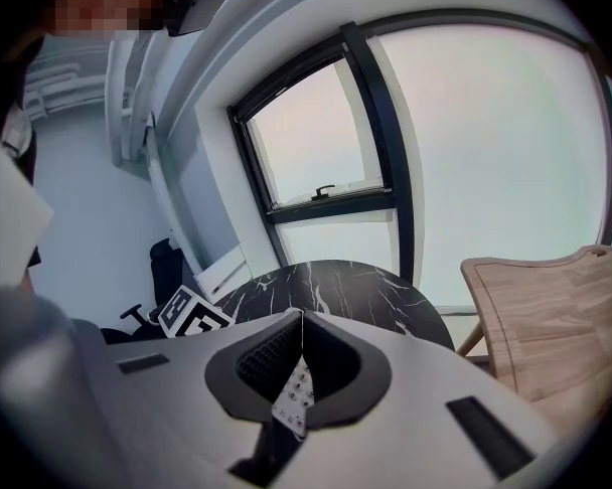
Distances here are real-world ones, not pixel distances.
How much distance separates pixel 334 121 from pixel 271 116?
1.446 feet

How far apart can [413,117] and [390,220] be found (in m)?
0.531

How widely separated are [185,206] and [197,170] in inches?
24.50

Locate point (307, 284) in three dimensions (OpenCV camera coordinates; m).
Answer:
(0.006, 0.146, 0.549)

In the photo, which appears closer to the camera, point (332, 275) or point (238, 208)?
point (332, 275)

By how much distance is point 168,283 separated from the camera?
1.102 meters

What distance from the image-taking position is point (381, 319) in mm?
324

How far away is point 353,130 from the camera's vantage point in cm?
64.9

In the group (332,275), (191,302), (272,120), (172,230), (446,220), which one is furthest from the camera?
(172,230)

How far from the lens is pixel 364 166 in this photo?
71.5 centimetres

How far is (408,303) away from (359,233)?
59.4 centimetres

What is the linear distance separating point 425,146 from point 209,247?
5.713ft

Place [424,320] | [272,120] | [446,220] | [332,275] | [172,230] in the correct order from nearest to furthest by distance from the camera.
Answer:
[424,320] < [332,275] < [446,220] < [272,120] < [172,230]

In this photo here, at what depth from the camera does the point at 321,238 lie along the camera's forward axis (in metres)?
1.045

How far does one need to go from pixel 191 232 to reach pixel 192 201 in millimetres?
353

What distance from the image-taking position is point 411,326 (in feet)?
0.908

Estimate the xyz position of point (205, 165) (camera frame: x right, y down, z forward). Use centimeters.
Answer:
(-63.2, -49.7, 79.2)

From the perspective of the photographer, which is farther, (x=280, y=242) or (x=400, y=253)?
(x=280, y=242)

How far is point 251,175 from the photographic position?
0.996m

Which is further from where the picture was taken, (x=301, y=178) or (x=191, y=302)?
(x=301, y=178)

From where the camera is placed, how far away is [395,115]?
45.3cm

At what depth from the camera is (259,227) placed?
3.576 ft

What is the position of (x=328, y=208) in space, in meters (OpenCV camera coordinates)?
(0.133, -0.209, 0.872)
